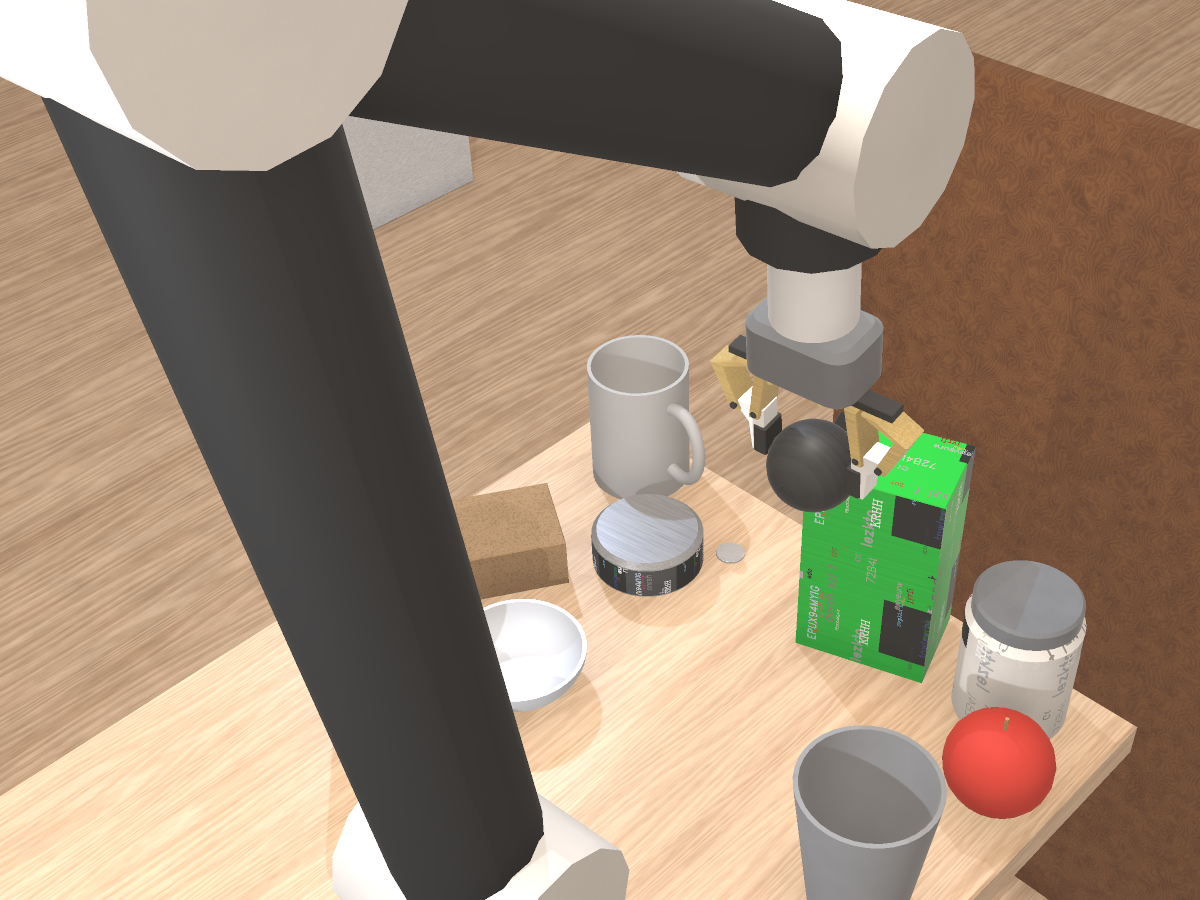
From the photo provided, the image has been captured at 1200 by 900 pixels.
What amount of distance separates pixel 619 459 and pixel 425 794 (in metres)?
0.56

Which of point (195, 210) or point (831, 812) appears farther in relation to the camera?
point (831, 812)

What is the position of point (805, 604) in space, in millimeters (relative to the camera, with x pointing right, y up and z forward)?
(144, -109, 1060)

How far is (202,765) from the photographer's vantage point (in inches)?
40.40

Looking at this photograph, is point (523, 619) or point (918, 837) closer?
point (918, 837)

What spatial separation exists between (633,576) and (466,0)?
0.69 meters

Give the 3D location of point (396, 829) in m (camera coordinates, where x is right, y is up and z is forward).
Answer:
(-0.093, -0.173, 0.688)

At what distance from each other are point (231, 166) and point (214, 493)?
2.04 m

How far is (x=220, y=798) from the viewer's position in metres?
1.00

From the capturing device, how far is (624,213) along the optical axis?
2.98 m

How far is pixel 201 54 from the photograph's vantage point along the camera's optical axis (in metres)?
0.38

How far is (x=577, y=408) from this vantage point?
2.50 m

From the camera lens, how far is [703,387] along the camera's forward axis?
2534 mm

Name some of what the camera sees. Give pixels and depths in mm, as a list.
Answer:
- ball (809, 465): 885 mm
- cup (866, 807): 918 mm

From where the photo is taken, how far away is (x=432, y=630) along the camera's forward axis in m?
0.60

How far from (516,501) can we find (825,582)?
25.4 cm

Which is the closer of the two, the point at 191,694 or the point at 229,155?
the point at 229,155

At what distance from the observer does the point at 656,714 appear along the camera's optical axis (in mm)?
1044
